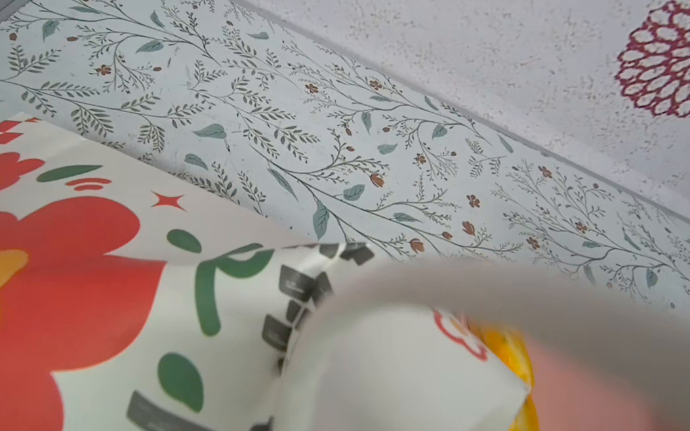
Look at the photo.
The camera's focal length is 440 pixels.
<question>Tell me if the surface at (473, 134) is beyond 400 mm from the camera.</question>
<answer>yes</answer>
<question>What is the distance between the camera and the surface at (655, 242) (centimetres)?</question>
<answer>That's 61.2 cm.</answer>
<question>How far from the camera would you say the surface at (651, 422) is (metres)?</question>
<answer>The camera is 0.441 m from the surface at (651, 422).</answer>
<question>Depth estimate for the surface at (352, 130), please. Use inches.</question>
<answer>Roughly 19.2 in from the viewpoint.</answer>
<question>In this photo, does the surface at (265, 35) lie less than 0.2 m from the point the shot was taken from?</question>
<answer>no</answer>
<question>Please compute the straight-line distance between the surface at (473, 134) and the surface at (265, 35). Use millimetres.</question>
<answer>My estimate is 284 mm.</answer>
